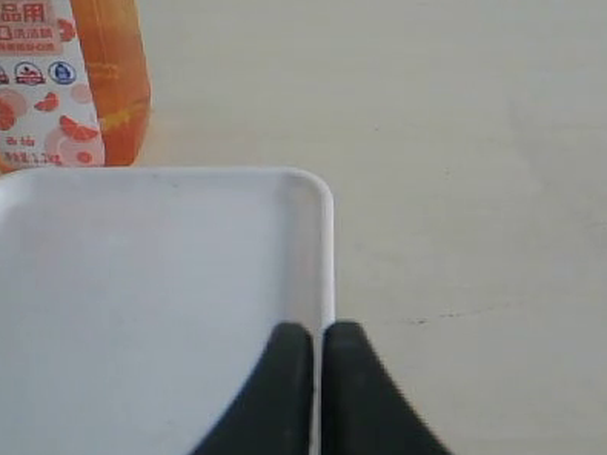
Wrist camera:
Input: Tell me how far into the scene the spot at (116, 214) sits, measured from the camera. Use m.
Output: 0.414m
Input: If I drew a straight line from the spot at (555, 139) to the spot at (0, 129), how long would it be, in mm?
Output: 317mm
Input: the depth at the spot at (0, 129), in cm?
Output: 38.8cm
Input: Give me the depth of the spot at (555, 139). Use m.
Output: 0.461m
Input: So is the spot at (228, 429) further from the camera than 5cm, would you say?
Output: yes
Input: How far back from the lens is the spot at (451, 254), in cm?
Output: 38.8cm
